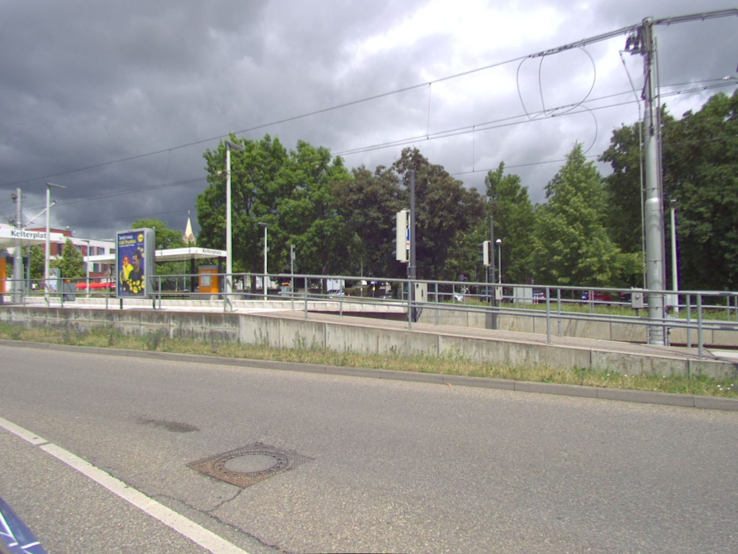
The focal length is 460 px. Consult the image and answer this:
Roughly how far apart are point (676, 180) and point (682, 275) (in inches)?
228

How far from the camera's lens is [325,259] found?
33.6 meters

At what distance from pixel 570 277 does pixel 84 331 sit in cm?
2152

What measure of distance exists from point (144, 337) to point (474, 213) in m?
20.9

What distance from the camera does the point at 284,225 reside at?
34198 millimetres

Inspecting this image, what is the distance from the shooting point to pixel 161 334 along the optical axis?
1138 centimetres

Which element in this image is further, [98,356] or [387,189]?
[387,189]

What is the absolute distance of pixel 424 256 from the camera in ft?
87.8

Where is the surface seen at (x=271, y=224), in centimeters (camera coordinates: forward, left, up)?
(3199, 680, 359)

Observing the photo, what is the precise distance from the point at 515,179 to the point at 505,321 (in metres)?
19.5

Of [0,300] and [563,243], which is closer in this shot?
[0,300]

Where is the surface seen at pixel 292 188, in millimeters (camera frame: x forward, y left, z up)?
(34026, 5700, 6428)

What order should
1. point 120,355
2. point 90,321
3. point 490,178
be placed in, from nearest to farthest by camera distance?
point 120,355, point 90,321, point 490,178

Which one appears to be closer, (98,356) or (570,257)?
(98,356)

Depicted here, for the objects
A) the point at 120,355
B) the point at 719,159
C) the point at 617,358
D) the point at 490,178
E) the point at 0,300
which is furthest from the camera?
the point at 490,178

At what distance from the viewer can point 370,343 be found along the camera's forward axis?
874 centimetres

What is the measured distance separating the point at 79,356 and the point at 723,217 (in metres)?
29.0

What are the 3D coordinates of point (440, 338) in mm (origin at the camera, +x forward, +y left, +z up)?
(8021, -1245, -1032)

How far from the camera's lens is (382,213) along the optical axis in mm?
27692

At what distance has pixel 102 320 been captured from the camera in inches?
508

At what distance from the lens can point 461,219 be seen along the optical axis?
1083 inches

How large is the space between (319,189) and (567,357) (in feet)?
95.1

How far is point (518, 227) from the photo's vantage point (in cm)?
3208
